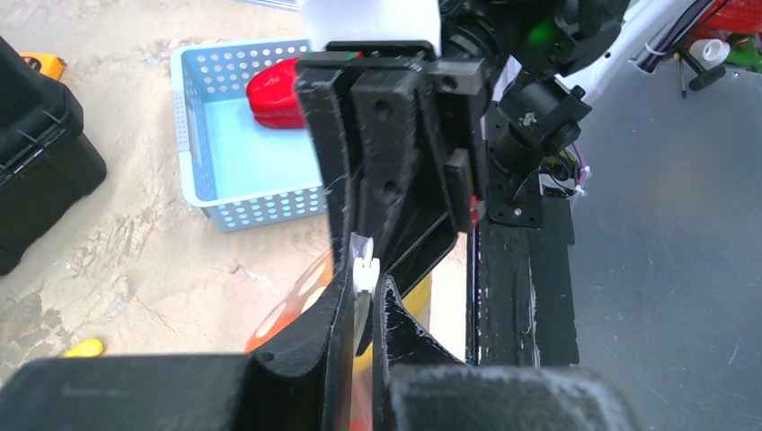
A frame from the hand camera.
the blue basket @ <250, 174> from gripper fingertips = 36.1 cm
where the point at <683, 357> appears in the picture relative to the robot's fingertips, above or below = below
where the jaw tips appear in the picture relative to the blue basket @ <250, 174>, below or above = below
